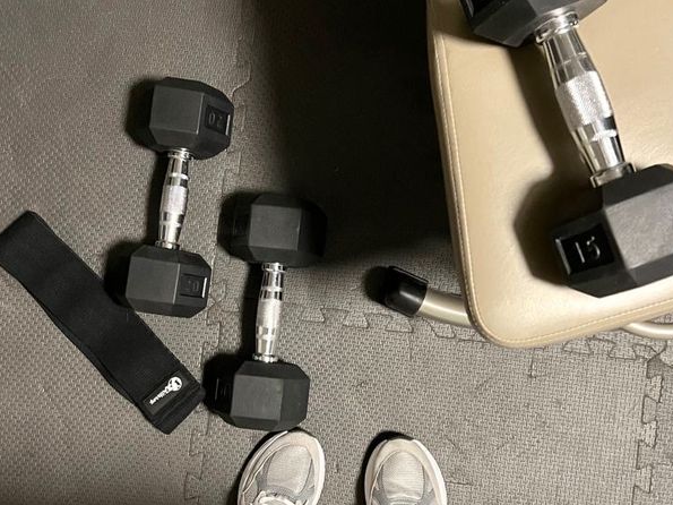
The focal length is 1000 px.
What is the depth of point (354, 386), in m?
1.182
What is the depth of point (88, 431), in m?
1.189
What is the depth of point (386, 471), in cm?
115.7
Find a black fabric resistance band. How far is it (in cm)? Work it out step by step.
Pixel: (97, 322)
Edge pixels: (7, 229), (186, 417)
Span in the image = sqrt((186 - 7)^2 + (417 - 229)^2) = 260 px
Physical span ≈ 30.3 cm
Depth = focal length * physical span / span in the image = 1000 * 30.3 / 260 = 116.5 cm
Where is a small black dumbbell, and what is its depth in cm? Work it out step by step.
Pixel: (181, 143)
Edge pixels: (163, 313), (192, 79)
Span in the image = sqrt((192 - 163)^2 + (313 - 79)^2) = 236 px
Physical span ≈ 26.4 cm
Depth = focal length * physical span / span in the image = 1000 * 26.4 / 236 = 111.9 cm
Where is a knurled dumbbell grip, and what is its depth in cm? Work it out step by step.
Pixel: (583, 97)
Edge pixels: (553, 18), (612, 179)
Span in the image = sqrt((612 - 553)^2 + (179 - 18)^2) = 171 px
Physical span ≈ 14.2 cm
Depth = focal length * physical span / span in the image = 1000 * 14.2 / 171 = 83.0 cm
